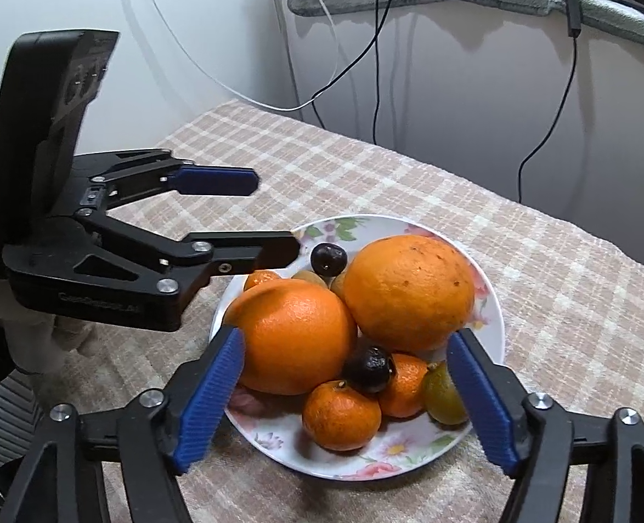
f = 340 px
> In this picture, how far from the camera is the spot at (586,33)?
About 20.8 centimeters.
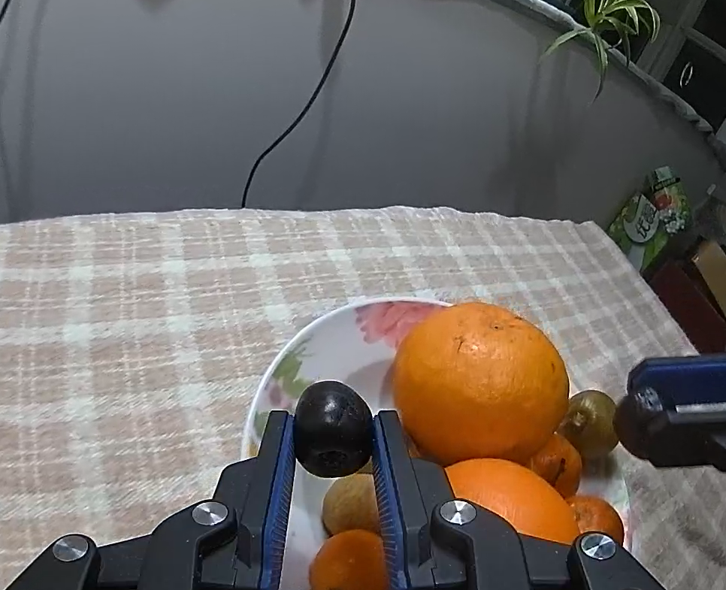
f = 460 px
> In this picture, how far from the camera is the spot at (164,310)?
About 20.3 centimeters.
